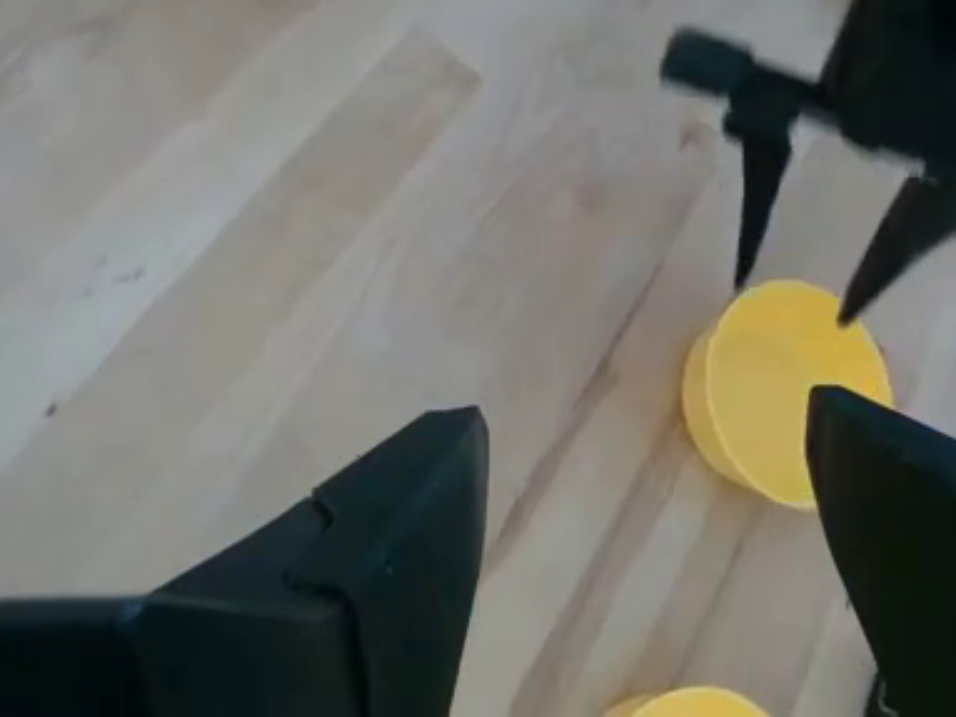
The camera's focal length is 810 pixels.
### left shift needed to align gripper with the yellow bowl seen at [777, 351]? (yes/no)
no

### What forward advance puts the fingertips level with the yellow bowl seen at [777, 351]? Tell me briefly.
Close to 32.8 cm.

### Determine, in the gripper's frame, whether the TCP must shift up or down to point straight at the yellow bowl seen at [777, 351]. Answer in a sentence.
You'd move down.

